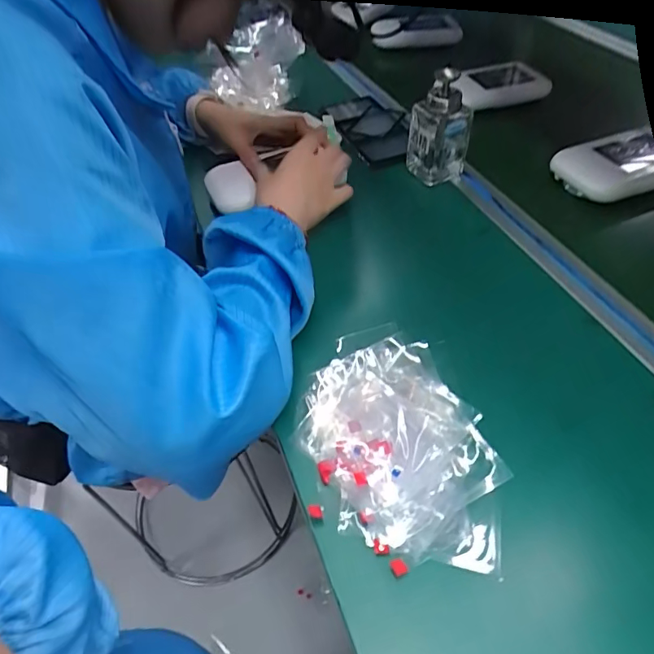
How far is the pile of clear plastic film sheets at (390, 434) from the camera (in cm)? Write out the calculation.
Endpoints: (366, 329), (489, 574)
Physical size ≈ 19.6 cm
Size in the image = √((489 - 366)² + (574 - 329)²) = 274 px
Focal length ≈ 480 px
Depth = focal length × physical size / size in the image = 480 × 19.6 / 274 = 34.3 cm
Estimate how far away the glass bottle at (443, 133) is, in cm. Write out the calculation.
Endpoints: (448, 67), (431, 186)
Physical size ≈ 14.1 cm
Size in the image = √((448 - 431)² + (186 - 67)²) = 120 px
Depth = focal length × physical size / size in the image = 480 × 14.1 / 120 = 56.4 cm
